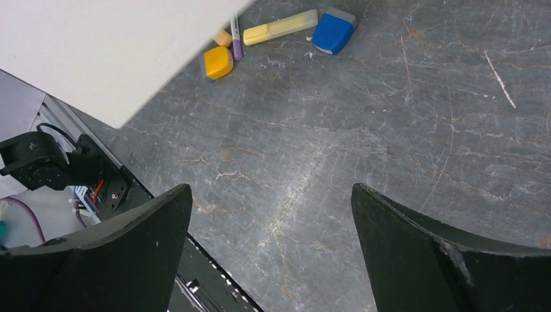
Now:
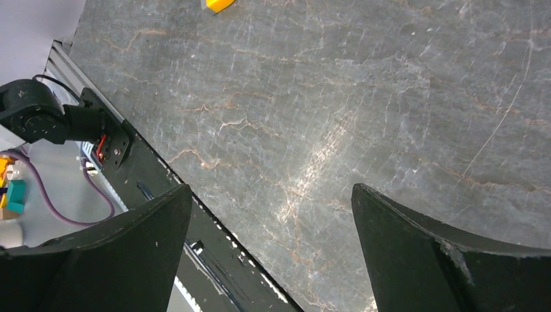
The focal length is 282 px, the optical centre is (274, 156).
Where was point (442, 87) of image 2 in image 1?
[395, 154]
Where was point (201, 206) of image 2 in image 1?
[197, 247]
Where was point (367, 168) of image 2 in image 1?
[342, 215]
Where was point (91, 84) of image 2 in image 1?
[88, 131]
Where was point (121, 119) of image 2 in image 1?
[119, 165]
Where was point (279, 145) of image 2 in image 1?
[269, 195]
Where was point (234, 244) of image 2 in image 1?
[229, 282]
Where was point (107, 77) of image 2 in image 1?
[106, 126]
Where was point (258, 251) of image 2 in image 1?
[251, 288]
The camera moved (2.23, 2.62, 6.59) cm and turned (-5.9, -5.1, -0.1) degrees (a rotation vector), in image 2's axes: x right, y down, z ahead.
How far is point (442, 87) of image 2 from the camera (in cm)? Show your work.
In image 1: (395, 154)
Lens distortion: small
Without the rotation = (395, 154) rotated by (5.9, 5.1, 0.1) degrees = (427, 124)
Disparity in y = 124 - 87 = 37 px
Pixels from centre = 124 - 156 = -32 px
Depth = (focal length * move down - pixels from centre * move ahead) / disparity = (282 * 2.62 - (-32) * 6.59) / 37 = (738.84 - (-210.88)) / 37 = 949.72 / 37 = 25.7 cm
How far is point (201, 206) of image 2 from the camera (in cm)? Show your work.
In image 1: (197, 247)
Lens distortion: small
Without the rotation = (197, 247) rotated by (5.9, 5.1, 0.1) degrees = (225, 214)
Disparity in x = 225 - 201 = 24 px
Pixels from centre = 225 - 274 = -49 px
Depth = (focal length * move right - pixels from centre * move ahead) / disparity = (282 * 2.23 - (-49) * 6.59) / 24 = (628.86 - (-322.91)) / 24 = 951.77 / 24 = 39.7 cm
